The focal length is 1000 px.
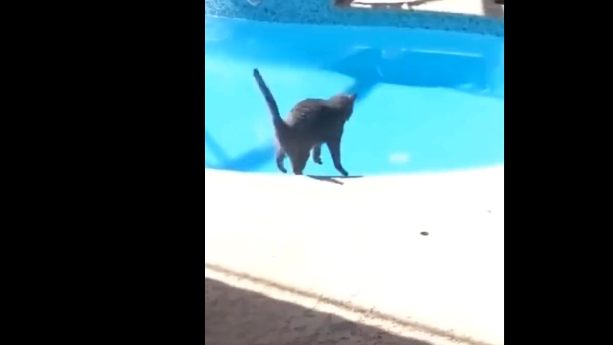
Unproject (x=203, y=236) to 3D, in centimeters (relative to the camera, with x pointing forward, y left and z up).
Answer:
(115, 12, -7)

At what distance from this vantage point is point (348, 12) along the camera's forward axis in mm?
7033

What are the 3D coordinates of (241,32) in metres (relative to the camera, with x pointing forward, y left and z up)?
(7.29, 0.47, 1.02)

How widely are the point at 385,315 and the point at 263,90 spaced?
2.06m

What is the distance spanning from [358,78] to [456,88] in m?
0.65

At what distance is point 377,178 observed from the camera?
138 inches

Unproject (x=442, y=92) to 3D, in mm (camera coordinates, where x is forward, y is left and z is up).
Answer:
(6093, -833, 492)

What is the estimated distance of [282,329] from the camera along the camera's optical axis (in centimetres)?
219

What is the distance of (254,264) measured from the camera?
2586 mm

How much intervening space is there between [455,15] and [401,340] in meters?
4.66

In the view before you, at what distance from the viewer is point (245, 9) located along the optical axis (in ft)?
24.1

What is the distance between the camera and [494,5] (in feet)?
22.1

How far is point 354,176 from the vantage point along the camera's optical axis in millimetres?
3828

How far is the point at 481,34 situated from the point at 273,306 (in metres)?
4.48

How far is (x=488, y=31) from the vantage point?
6.42 metres

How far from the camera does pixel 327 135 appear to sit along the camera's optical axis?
4448mm

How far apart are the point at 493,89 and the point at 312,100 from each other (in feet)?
6.31

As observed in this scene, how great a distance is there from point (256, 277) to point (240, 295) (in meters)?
0.12
